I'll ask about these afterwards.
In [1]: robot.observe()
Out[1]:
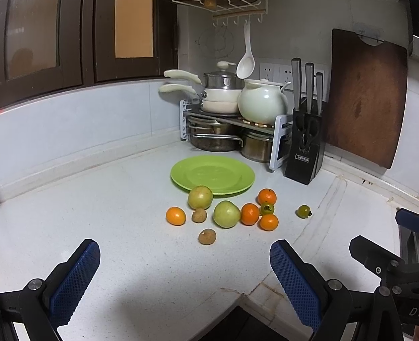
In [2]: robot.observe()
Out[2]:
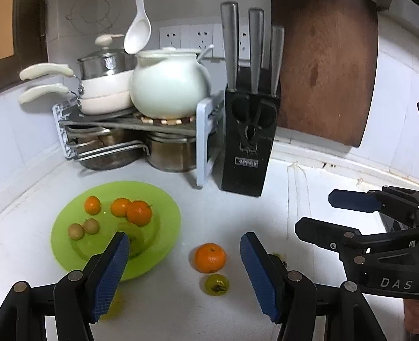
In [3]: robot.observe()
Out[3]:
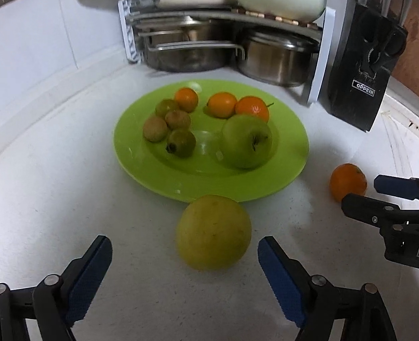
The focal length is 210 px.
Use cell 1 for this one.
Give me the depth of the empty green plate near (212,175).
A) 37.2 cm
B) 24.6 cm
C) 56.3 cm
C
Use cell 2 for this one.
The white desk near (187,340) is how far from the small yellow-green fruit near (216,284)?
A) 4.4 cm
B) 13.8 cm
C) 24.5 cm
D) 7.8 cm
D
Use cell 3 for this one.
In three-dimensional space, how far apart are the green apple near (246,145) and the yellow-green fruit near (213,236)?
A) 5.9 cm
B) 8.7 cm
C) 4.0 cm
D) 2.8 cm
B
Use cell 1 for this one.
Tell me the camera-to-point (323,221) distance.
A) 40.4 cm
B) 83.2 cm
A
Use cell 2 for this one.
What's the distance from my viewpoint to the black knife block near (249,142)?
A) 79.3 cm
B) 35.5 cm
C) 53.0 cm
B
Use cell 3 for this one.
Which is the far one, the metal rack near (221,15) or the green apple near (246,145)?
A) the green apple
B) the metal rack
B
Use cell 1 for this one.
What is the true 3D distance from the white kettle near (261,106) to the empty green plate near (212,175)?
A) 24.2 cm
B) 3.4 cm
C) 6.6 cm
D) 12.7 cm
A
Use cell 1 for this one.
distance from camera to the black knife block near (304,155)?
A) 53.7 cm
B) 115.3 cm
A
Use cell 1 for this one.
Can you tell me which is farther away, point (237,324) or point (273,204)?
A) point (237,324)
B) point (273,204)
B
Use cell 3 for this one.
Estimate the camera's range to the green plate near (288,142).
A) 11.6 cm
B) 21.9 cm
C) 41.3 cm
B
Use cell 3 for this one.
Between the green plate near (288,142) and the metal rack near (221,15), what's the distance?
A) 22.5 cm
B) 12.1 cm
A
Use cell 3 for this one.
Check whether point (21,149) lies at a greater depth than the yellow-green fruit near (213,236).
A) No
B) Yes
B
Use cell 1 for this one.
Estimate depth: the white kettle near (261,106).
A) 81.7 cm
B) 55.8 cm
B
